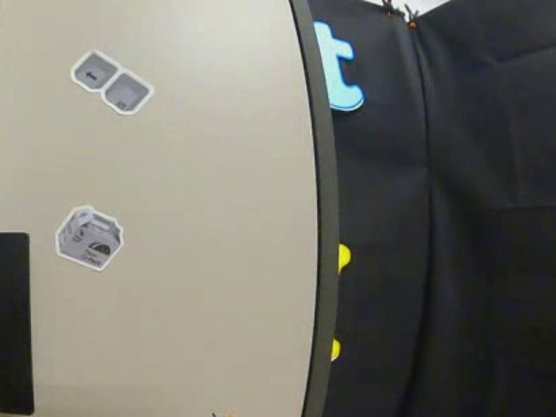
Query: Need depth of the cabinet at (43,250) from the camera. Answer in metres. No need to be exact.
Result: 0.24 m.
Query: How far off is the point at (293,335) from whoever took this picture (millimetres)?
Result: 301 mm.
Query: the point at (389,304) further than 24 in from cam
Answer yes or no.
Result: Yes.
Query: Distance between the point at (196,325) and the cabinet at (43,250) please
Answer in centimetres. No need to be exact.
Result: 12 cm.
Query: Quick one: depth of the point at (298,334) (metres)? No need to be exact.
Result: 0.30 m.
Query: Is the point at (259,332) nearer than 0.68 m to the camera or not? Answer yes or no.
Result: Yes.
